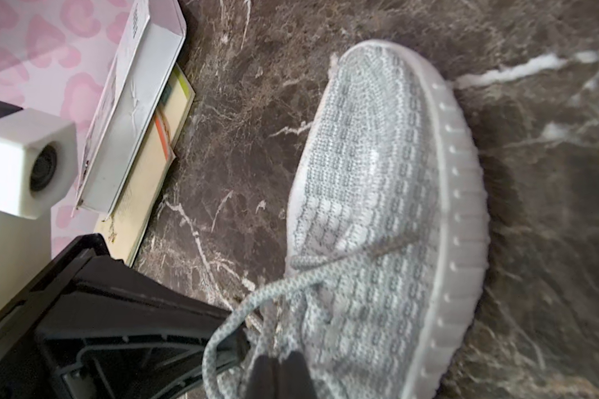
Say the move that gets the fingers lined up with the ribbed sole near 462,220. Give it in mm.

Needs 65 mm right and 12 mm up to point at the ribbed sole near 462,220.

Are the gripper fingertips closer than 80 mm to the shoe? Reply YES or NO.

YES

